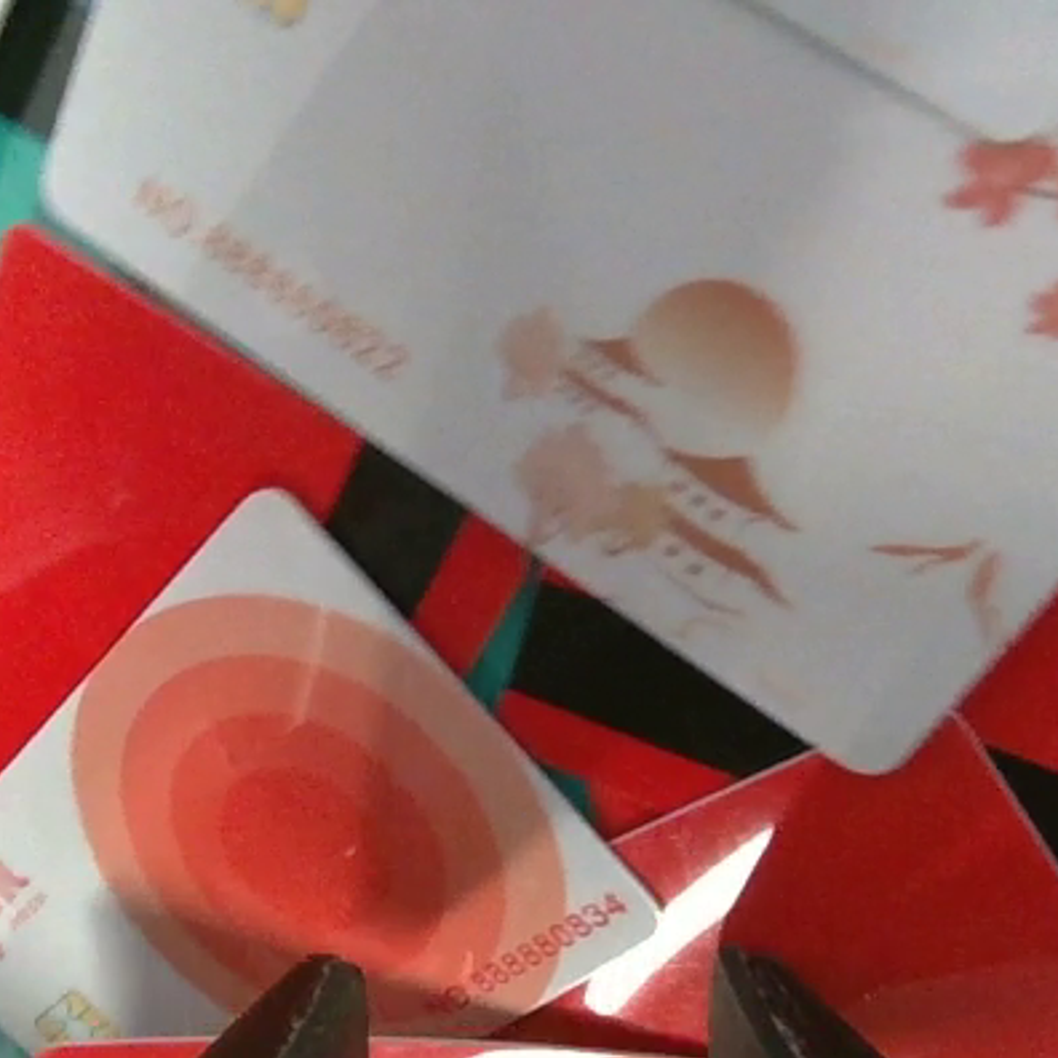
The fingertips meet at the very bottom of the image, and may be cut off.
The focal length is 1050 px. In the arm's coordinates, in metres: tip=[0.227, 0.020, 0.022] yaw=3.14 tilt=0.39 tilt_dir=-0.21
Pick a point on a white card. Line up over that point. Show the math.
White card: pixel (268, 786)
Where the gripper would land: (555, 987)
Offset right in the picture ≈ -0.029 m
Offset up in the picture ≈ 0.016 m
Picture right, in the arm's axes = (cos(yaw), sin(yaw)) = (cos(3.14), sin(3.14)) = (-1.000, 0.002)
Picture up, in the arm's axes = (-sin(yaw), cos(yaw)) = (-0.002, -1.000)
Move = offset right * picture right + offset up * picture up = -0.029 * (-1.000, 0.002) + 0.016 * (-0.002, -1.000) = (0.029, -0.016) m
Target = tip + move = (0.227, 0.020) + (0.029, -0.016) = (0.256, 0.004) m
Distance to move = sqrt(0.029^2 + (-0.016)^2) = 0.033 m
Lined up already (within 0.02 m)? 0.033 >= 0.02, so no
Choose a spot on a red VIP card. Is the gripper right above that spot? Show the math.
Red VIP card: pixel (113, 434)
Where the gripper would land: (555, 987)
Offset right in the picture ≈ -0.043 m
Offset up in the picture ≈ 0.050 m
Picture right, in the arm's axes = (cos(yaw), sin(yaw)) = (cos(3.14), sin(3.14)) = (-1.000, 0.002)
Picture up, in the arm's axes = (-sin(yaw), cos(yaw)) = (-0.002, -1.000)
Move = offset right * picture right + offset up * picture up = -0.043 * (-1.000, 0.002) + 0.050 * (-0.002, -1.000) = (0.043, -0.050) m
Target = tip + move = (0.227, 0.020) + (0.043, -0.050) = (0.270, -0.030) m
Distance to move = sqrt(0.043^2 + (-0.050)^2) = 0.066 m
Lined up (within 0.02 m)? 0.066 >= 0.02, so no
